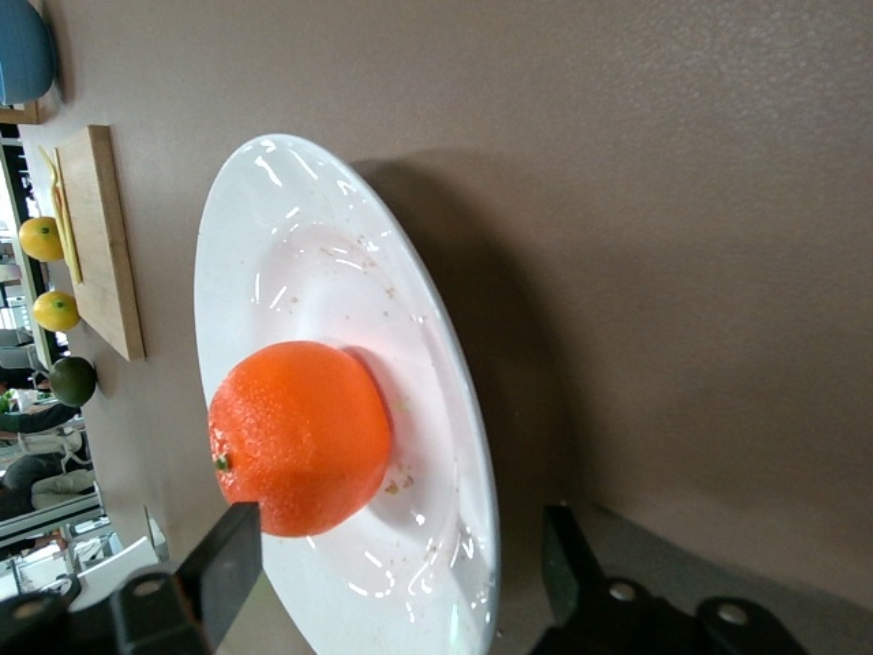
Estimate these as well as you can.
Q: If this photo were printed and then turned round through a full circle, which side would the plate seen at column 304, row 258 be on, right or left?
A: Left
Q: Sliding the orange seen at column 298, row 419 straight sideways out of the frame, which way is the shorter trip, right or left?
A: Left
